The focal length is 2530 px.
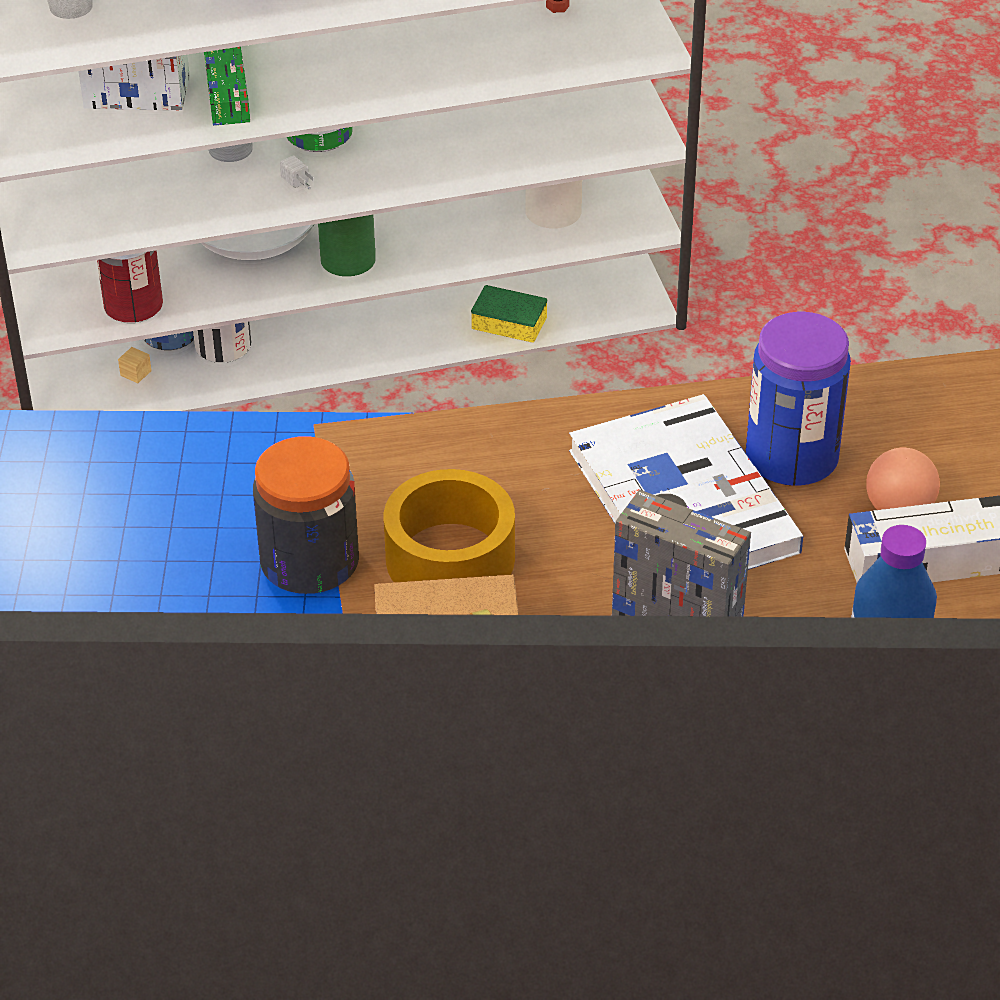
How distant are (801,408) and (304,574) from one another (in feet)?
1.32

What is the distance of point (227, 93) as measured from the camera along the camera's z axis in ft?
9.80

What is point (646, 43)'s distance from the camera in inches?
122.57

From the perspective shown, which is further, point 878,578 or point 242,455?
point 242,455

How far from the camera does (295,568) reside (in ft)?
6.26

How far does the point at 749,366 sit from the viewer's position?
3.31 metres

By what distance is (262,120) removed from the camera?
300.3 centimetres

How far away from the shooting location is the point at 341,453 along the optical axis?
6.217 ft

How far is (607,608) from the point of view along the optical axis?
1922mm

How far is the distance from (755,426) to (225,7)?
1.19 meters

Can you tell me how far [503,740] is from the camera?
1.29m

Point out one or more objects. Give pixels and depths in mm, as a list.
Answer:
- jar (798,398): 1943 mm
- book (687,469): 2001 mm

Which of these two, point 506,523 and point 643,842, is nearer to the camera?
point 643,842

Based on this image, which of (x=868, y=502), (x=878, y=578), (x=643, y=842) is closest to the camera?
(x=643, y=842)

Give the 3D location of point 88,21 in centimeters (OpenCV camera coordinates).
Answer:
(-47.4, -55.1, 291.3)

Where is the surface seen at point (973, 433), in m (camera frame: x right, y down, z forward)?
(0.385, -0.054, 2.058)

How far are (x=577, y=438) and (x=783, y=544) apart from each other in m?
0.19

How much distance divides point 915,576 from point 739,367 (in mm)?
1591
